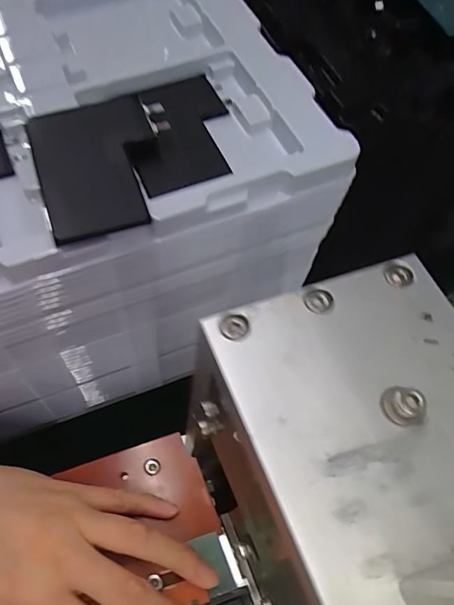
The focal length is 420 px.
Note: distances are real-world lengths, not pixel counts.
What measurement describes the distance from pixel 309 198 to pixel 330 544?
0.186 metres

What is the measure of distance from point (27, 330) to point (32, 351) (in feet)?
0.079

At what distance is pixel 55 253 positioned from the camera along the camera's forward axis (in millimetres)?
196

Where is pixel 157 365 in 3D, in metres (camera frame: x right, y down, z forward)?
(-0.060, 0.055, 0.336)

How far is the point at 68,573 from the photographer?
0.164 meters

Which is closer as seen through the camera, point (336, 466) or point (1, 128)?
point (336, 466)

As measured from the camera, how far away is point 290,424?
0.397ft

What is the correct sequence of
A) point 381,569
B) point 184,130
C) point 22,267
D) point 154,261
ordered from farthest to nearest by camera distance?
point 184,130, point 154,261, point 22,267, point 381,569

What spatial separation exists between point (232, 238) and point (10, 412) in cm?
20.9

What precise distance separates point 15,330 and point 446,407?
204mm

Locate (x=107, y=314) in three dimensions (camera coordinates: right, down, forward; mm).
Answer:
(-75, 10, 249)

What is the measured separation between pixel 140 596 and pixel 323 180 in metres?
0.227

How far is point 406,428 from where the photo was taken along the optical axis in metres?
0.126

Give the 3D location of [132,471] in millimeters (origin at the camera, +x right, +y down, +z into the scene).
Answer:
(-57, 101, 229)

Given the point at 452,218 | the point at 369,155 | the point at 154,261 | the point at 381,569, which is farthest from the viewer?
the point at 452,218

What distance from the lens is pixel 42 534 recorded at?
17.0 cm

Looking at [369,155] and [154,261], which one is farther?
[369,155]

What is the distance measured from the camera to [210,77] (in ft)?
0.945

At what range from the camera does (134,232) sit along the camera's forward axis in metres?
0.206

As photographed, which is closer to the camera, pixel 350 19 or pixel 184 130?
pixel 184 130

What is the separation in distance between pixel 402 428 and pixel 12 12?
1.296 ft

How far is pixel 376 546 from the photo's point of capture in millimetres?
106

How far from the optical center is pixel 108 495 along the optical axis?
0.680 ft
